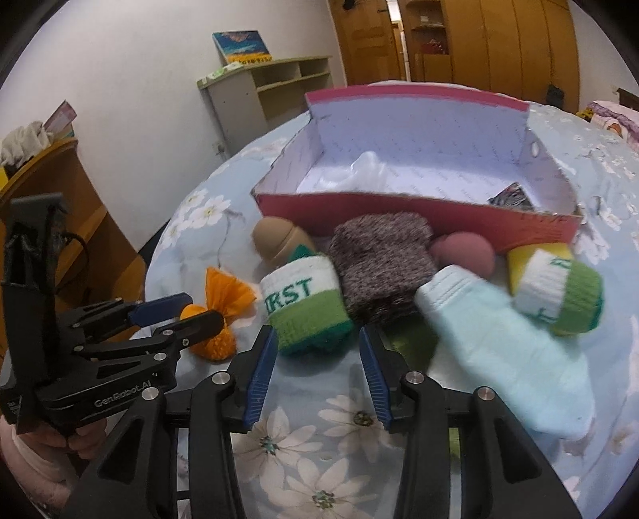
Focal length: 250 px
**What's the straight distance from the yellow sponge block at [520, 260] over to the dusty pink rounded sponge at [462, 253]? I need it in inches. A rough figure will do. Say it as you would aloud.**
Two inches

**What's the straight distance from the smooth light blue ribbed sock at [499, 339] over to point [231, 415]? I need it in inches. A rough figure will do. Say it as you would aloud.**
Four inches

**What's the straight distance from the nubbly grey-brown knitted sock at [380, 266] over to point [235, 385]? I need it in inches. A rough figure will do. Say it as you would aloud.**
Four inches

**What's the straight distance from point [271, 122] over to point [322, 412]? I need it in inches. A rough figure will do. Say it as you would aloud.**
Eighty-two inches

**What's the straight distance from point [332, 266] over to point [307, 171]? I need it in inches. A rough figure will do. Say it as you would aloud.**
Seven inches

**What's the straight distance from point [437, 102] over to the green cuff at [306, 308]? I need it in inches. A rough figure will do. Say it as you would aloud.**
Ten inches

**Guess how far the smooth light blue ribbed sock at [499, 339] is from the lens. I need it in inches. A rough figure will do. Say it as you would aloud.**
Three inches

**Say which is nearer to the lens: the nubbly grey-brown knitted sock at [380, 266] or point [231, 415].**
Point [231, 415]

